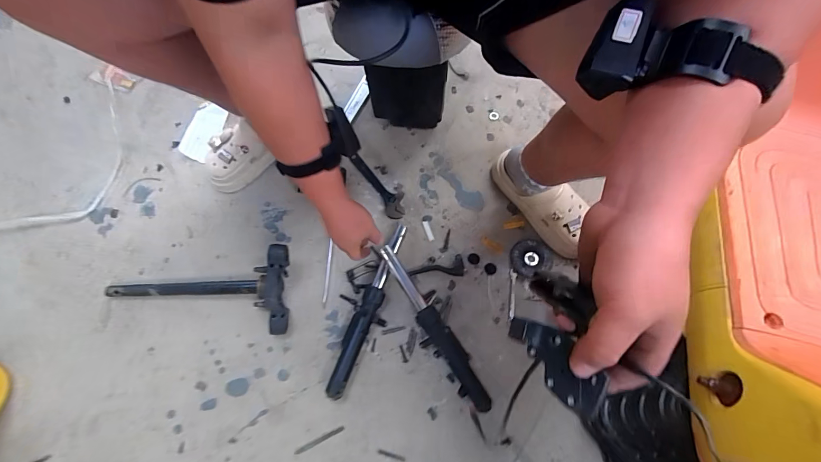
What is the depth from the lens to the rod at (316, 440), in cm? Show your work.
Opposite edges: (294, 453), (343, 426)
Actual size across the line of sight ~ 10.3 cm
Size in pixels = sqrt((343 - 294)**2 + (453 - 426)**2) = 56 px
Focal length ~ 360 px
Depth = focal length * actual size / size in pixels = 360 * 10.3 / 56 = 66.2 cm
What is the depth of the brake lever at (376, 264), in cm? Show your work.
Opposite edges: (347, 279), (463, 260)
Actual size across the line of sight ~ 24.5 cm
Size in pixels = sqrt((463 - 347)**2 + (279 - 260)**2) = 118 px
Depth = focal length * actual size / size in pixels = 360 * 24.5 / 118 = 74.7 cm
